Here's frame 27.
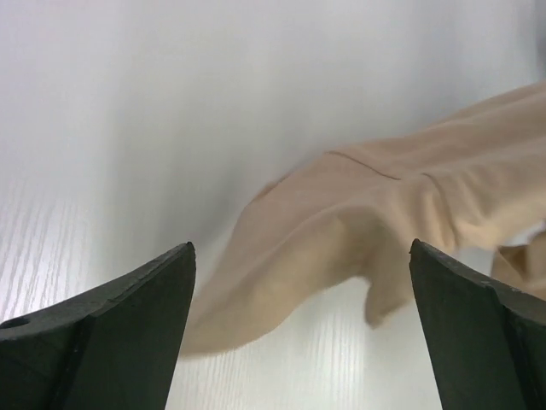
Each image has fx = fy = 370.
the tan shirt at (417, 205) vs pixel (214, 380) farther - pixel (214, 380)
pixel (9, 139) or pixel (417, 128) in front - pixel (9, 139)
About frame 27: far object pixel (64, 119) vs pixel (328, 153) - pixel (328, 153)
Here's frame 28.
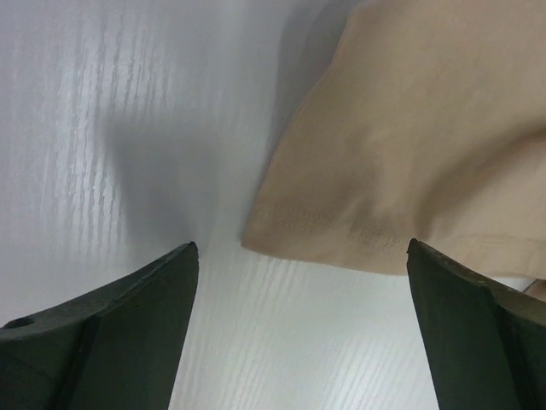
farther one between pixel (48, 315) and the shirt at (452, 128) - the shirt at (452, 128)
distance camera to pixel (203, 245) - 15.6 cm
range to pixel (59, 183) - 13.9 cm
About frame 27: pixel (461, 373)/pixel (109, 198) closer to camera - pixel (461, 373)
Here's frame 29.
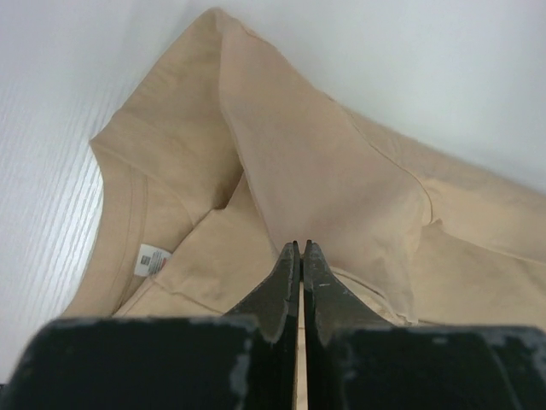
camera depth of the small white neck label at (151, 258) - 29.2 cm
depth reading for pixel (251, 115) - 23.9 cm
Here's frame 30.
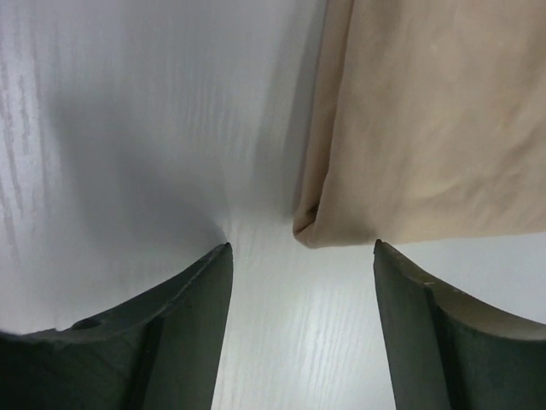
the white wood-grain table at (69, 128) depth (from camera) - 11.6 cm
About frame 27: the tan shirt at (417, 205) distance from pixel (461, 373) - 12.7 cm
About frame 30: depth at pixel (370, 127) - 13.8 cm
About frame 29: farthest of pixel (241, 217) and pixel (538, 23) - pixel (538, 23)
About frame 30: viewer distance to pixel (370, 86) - 13.2 cm
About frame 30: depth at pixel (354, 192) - 14.5 cm
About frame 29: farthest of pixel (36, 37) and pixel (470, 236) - pixel (470, 236)
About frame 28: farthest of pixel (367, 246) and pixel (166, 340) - pixel (367, 246)
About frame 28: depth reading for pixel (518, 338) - 6.7 cm
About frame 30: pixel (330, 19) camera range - 12.9 cm
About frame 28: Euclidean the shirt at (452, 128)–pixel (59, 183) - 15.9 cm
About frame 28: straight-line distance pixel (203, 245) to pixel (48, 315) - 7.4 cm
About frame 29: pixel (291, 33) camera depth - 29.3 cm
